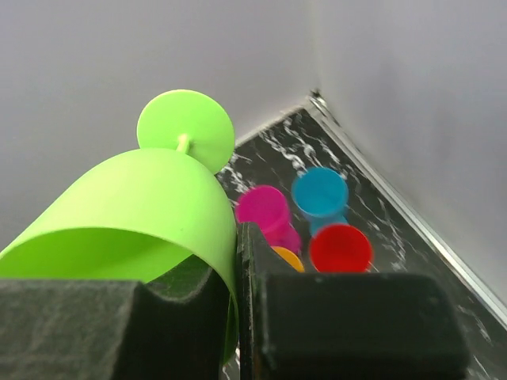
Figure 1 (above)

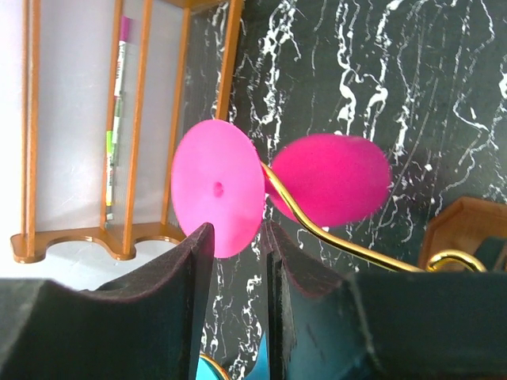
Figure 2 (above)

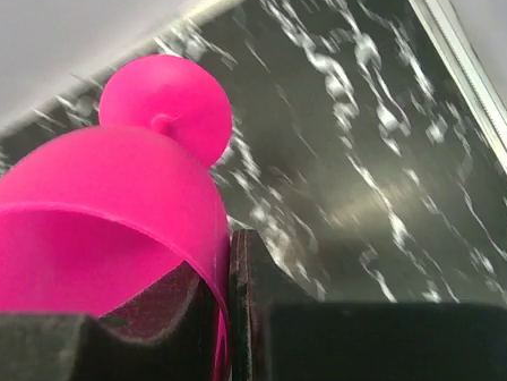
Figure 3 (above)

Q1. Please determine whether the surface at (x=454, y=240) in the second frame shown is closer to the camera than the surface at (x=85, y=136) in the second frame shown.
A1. Yes

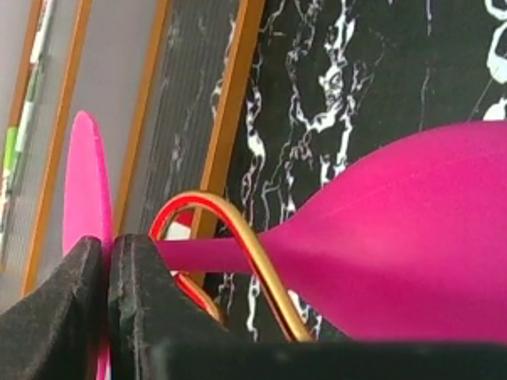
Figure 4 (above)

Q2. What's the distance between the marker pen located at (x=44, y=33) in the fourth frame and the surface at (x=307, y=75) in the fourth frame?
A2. Around 0.246 meters

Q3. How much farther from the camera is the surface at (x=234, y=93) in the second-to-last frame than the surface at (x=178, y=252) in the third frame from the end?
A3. 0.384 meters

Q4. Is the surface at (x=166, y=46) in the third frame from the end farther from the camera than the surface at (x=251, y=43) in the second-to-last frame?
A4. Yes

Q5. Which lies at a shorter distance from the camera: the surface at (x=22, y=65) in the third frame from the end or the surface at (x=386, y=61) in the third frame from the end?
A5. The surface at (x=386, y=61) in the third frame from the end

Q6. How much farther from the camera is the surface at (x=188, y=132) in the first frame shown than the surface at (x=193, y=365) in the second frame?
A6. 0.129 meters

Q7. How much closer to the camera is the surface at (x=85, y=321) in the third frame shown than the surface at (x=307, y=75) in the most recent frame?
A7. 0.491 meters

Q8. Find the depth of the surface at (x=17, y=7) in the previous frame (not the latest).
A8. Around 0.411 meters

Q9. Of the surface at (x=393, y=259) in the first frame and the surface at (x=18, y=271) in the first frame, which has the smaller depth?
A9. The surface at (x=18, y=271) in the first frame

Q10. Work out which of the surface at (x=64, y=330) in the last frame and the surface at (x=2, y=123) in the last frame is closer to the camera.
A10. The surface at (x=64, y=330) in the last frame

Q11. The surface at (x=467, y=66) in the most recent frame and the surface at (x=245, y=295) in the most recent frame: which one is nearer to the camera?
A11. The surface at (x=467, y=66) in the most recent frame

